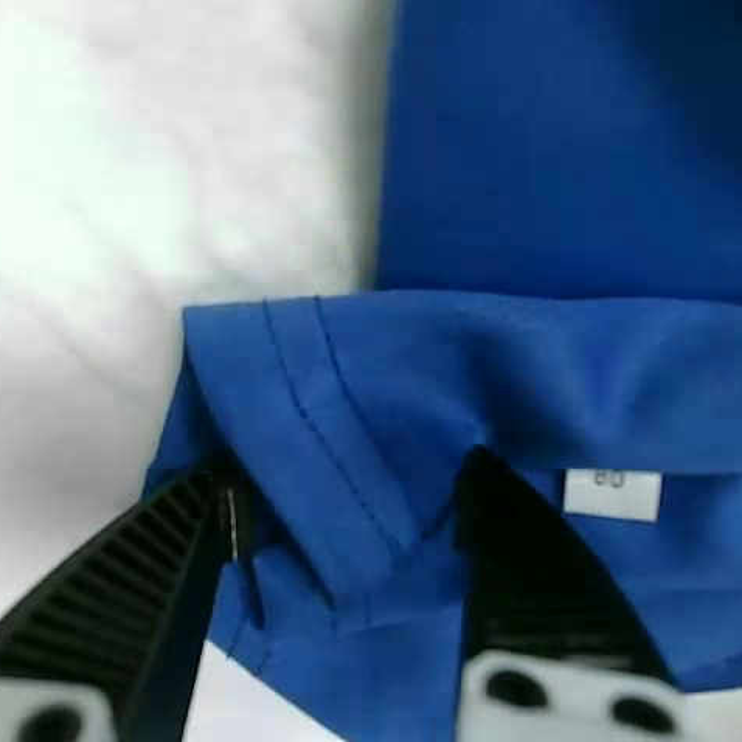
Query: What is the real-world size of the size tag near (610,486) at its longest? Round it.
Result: 2 cm
